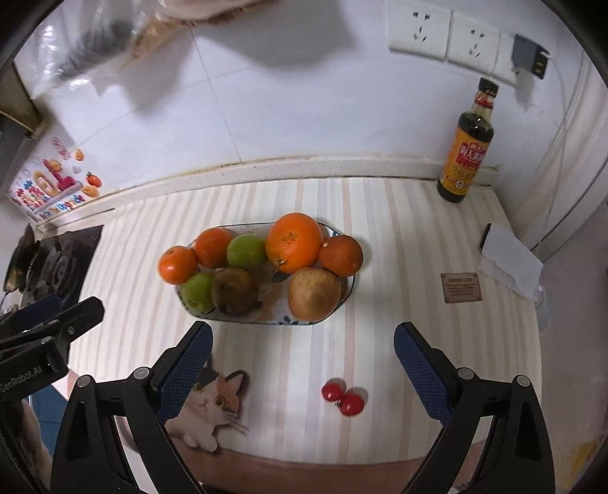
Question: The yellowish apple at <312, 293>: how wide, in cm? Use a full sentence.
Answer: The real width of the yellowish apple at <312, 293> is roughly 6.4 cm.

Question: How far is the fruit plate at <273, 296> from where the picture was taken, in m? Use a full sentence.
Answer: Along the camera's viewing axis, the fruit plate at <273, 296> is 0.331 m out.

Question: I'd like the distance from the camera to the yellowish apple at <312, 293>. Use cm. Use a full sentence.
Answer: In this image, the depth of the yellowish apple at <312, 293> is roughly 25.4 cm.

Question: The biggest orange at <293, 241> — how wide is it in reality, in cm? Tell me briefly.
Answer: Measured across, the biggest orange at <293, 241> comes to 7.1 cm.

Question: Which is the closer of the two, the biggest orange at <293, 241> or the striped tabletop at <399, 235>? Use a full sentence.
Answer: Out of the biggest orange at <293, 241> and the striped tabletop at <399, 235>, closest to the camera is the biggest orange.

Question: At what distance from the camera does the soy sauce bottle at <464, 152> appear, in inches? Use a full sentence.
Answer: Looking through the camera, the soy sauce bottle at <464, 152> is about 11.0 in away.

